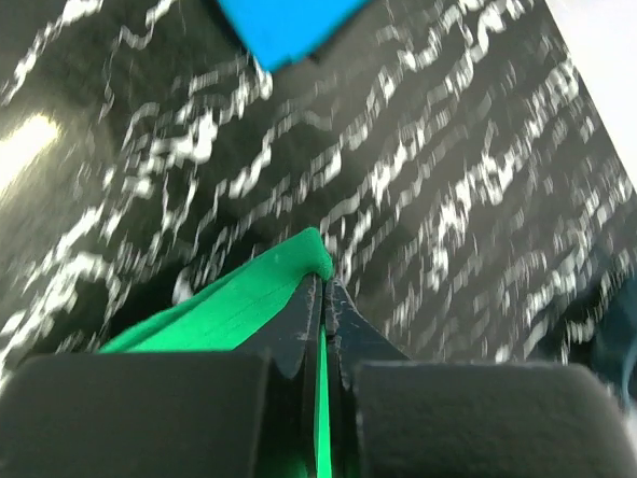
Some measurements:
what depth is the spot at (302, 160) at
Measure in millimetres.
Answer:
404 mm.
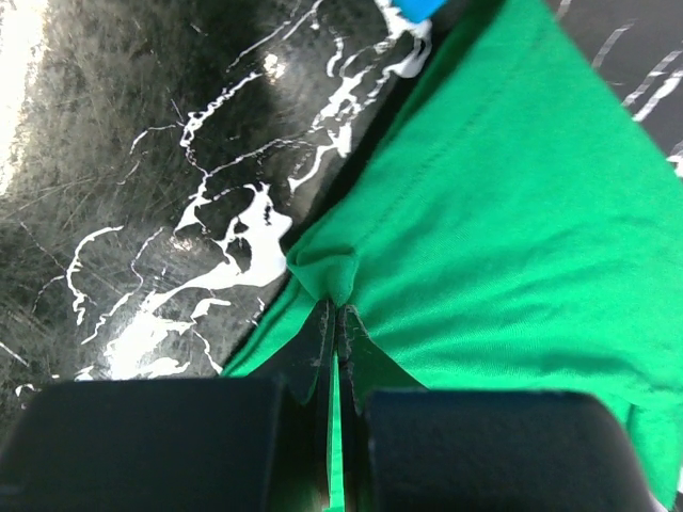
what depth is the spot at (317, 45) at
Measure in millimetres.
Answer:
105 mm.
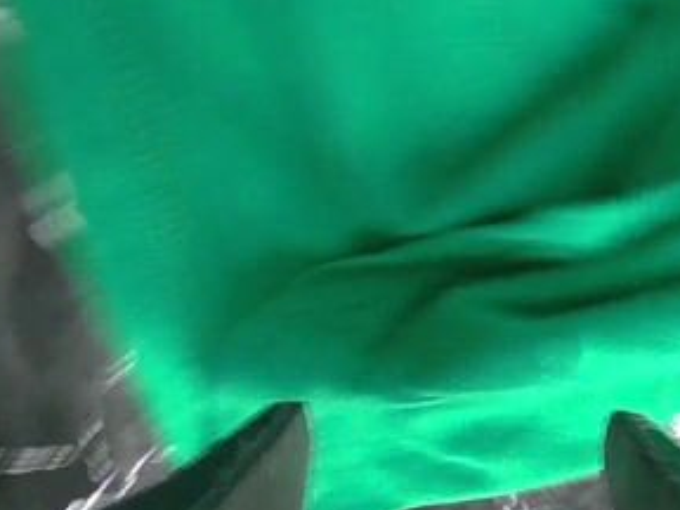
what depth is the spot at (277, 508) at
Measure in millimetres.
Answer:
125 mm.
